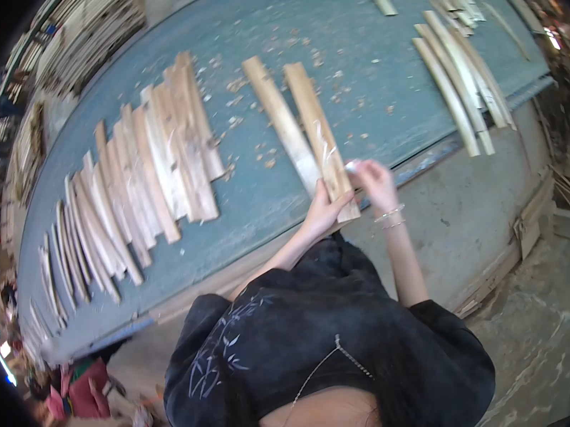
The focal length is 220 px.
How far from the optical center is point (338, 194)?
1.248ft

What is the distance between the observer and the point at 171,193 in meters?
0.52

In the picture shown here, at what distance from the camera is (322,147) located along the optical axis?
40.4 cm

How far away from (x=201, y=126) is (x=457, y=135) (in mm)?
737

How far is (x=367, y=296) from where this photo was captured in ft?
0.70

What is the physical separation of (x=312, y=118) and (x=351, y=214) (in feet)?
0.70

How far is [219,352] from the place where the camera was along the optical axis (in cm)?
17.3

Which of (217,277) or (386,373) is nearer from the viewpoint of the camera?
(386,373)

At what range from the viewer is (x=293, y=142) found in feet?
1.54

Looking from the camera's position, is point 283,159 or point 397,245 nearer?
point 397,245

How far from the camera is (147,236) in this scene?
543 mm

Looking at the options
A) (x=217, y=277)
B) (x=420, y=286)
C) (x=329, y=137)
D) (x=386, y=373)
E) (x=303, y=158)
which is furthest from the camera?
(x=217, y=277)

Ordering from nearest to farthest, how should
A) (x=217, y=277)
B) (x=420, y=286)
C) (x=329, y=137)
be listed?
1. (x=420, y=286)
2. (x=329, y=137)
3. (x=217, y=277)

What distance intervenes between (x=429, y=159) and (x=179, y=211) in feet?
2.31

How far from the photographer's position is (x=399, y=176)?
0.52 m

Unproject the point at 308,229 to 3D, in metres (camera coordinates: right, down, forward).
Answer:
(0.037, 0.025, 0.345)

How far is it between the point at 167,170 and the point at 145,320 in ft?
1.75

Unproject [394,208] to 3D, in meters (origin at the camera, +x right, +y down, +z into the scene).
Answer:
(0.172, -0.008, 0.316)

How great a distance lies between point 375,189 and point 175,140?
1.619 feet

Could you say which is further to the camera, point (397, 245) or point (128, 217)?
point (128, 217)

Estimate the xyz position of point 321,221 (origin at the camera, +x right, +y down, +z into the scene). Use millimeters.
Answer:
(58, 12, 345)

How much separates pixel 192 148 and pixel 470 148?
745 millimetres

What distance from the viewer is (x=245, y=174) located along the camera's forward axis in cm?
52.2
